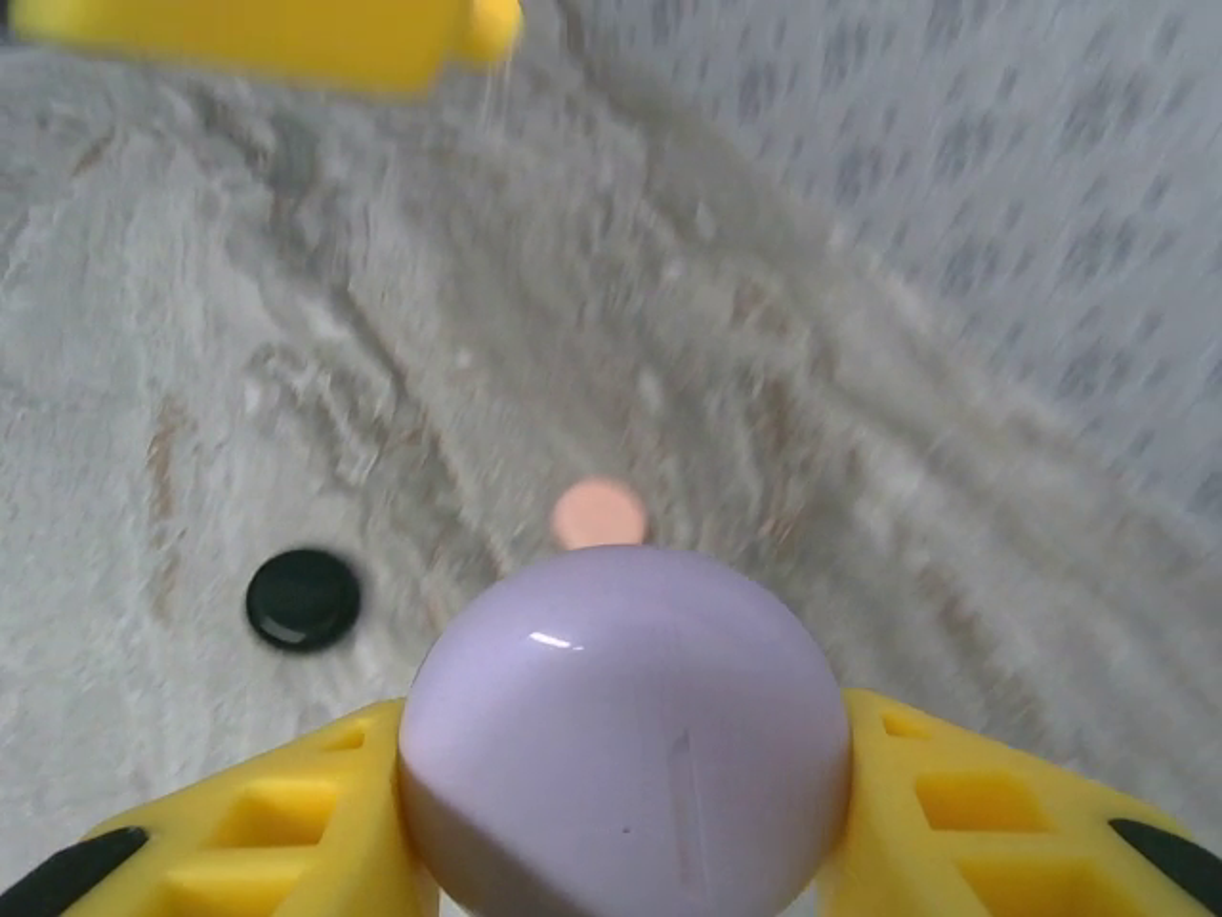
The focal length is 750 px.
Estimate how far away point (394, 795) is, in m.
0.070
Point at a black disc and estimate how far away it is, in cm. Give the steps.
Pixel: (302, 597)
Edges: (247, 600), (359, 600)
Size in the image = 359 − 247 = 112 px
Actual size ≈ 4.7 cm
Distance = focal length × actual size / size in the image = 750 × 4.7 / 112 = 31.5 cm
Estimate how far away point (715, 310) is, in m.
0.515
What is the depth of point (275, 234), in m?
0.456
